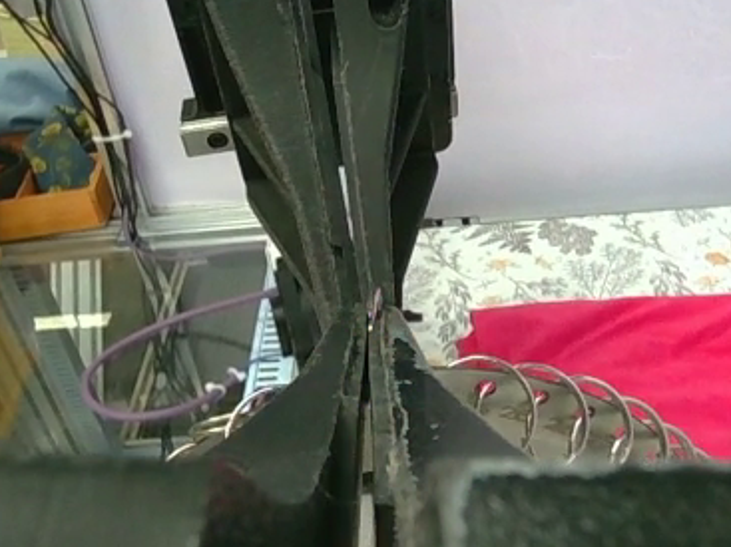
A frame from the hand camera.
Point (680, 376) is at a depth of sixty-two centimetres.
Of the pair point (206, 120) and point (670, 180), the one farther out is point (670, 180).
From the viewpoint of this photo, point (644, 287) is seventy-two centimetres away.
Out of point (257, 259) and point (40, 58), closest to the camera is point (257, 259).
The distance from the camera to point (514, 420) comes out to fifty-nine centimetres.
Point (514, 420) and point (680, 376) are fourteen centimetres apart.
The segment joining point (644, 287) and point (40, 58) has a length of eighty-two centimetres.
